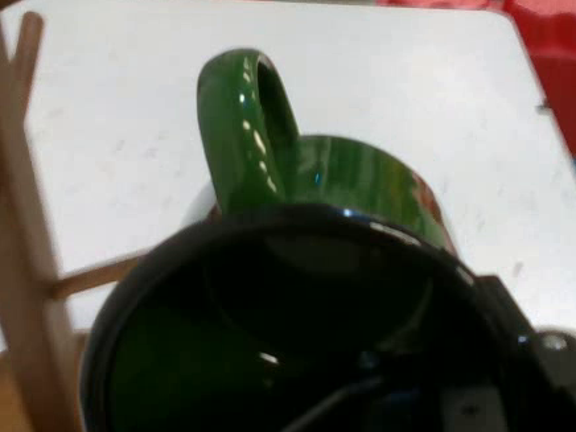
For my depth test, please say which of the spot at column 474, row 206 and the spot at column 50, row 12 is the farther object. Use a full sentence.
Of the two, the spot at column 474, row 206 and the spot at column 50, row 12, the farther is the spot at column 50, row 12.
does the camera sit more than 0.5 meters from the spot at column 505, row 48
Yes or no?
Yes
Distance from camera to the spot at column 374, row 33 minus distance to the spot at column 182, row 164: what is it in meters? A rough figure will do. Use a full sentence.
The range offset of the spot at column 374, row 33 beyond the spot at column 182, row 164 is 0.17 meters.
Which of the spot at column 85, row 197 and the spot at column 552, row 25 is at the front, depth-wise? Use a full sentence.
Weighing the spot at column 85, row 197 against the spot at column 552, row 25 for camera distance, the nearer is the spot at column 85, row 197.
